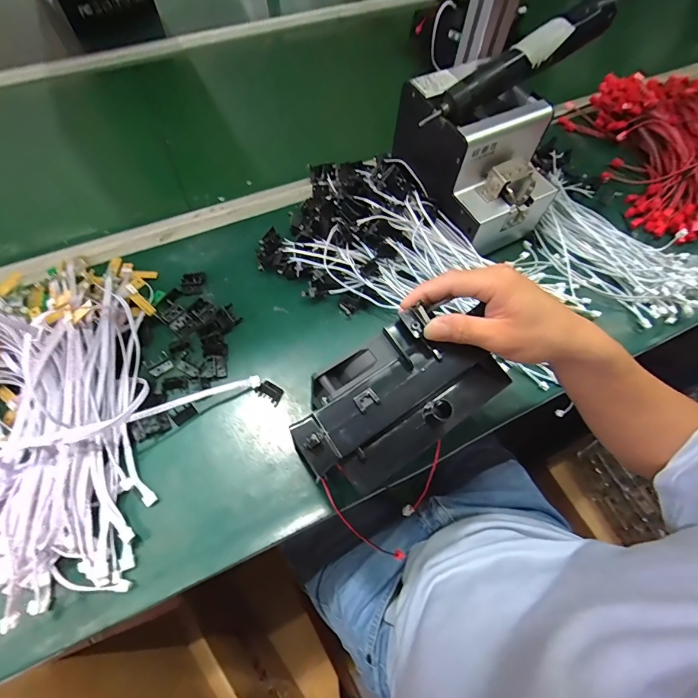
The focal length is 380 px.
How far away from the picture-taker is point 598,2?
0.406 m

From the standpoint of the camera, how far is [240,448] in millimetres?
400

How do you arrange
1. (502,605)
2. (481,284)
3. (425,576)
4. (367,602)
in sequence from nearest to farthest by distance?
1. (481,284)
2. (502,605)
3. (425,576)
4. (367,602)

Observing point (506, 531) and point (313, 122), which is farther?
point (313, 122)

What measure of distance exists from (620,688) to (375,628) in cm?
34.4

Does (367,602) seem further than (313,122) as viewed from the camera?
No

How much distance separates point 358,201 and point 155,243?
27.3 centimetres

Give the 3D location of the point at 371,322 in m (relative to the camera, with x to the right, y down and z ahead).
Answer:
(0.027, -0.032, 0.458)

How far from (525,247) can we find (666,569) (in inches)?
15.72

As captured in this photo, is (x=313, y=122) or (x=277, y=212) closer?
(x=277, y=212)

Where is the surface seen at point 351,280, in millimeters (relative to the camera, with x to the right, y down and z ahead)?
(3, -83, 464)

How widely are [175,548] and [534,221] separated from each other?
58.0 centimetres

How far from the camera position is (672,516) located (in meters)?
0.345

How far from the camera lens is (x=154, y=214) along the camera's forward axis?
55.4 cm

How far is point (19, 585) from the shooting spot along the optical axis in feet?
1.012

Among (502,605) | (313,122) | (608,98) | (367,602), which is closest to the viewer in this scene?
(502,605)

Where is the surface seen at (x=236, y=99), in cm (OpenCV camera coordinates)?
(-28.3, -63.0, 96.5)

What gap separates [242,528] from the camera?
0.372 m

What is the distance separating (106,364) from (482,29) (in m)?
0.579

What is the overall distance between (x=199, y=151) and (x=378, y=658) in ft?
2.445

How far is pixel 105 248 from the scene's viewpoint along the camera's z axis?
0.491 meters

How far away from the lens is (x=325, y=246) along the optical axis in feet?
1.561

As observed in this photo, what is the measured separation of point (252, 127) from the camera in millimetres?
998
